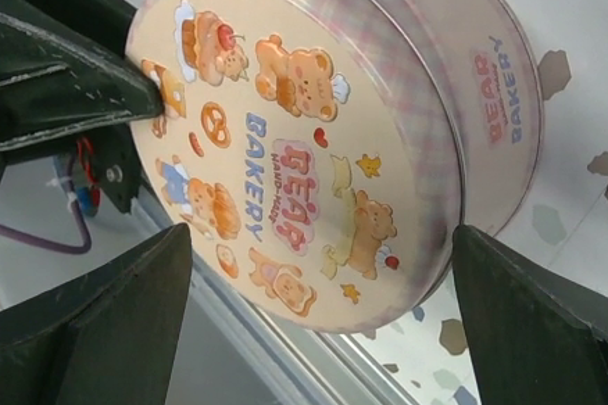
### Fingertips to the bear-print tin at (313, 150): how far, in centimetres? Return JSON.
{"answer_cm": 2.6}

